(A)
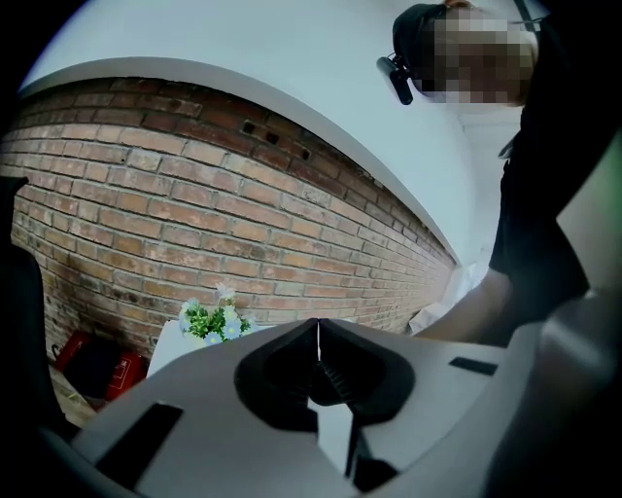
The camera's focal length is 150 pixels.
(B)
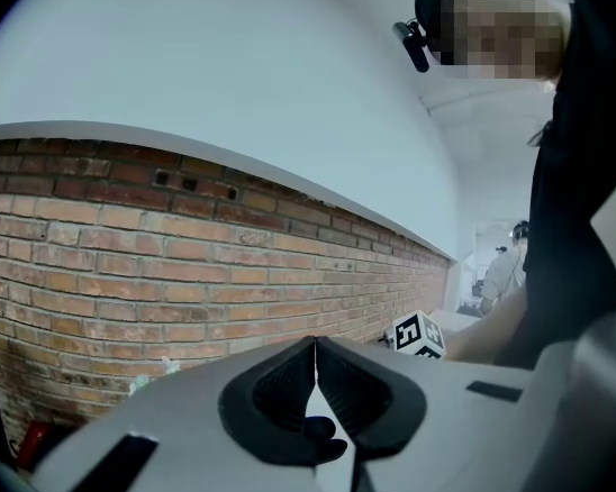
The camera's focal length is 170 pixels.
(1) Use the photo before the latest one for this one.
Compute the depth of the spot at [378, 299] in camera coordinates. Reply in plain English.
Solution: The z-distance from the camera to the spot at [378, 299] is 85.0 cm.
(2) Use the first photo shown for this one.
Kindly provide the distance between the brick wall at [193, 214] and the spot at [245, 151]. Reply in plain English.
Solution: The brick wall at [193, 214] and the spot at [245, 151] sit about 22.9 cm from each other.
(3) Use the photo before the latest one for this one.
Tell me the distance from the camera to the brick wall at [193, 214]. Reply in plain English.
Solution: The picture puts the brick wall at [193, 214] at a depth of 33.4 cm.
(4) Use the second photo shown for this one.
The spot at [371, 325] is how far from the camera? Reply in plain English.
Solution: The picture puts the spot at [371, 325] at a depth of 90.2 cm.
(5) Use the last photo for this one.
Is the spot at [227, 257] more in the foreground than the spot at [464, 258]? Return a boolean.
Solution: true
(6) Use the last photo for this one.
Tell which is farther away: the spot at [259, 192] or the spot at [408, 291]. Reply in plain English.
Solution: As for the spot at [259, 192] and the spot at [408, 291], the farther away is the spot at [408, 291].
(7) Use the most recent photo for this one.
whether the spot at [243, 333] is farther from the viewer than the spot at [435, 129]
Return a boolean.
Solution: false
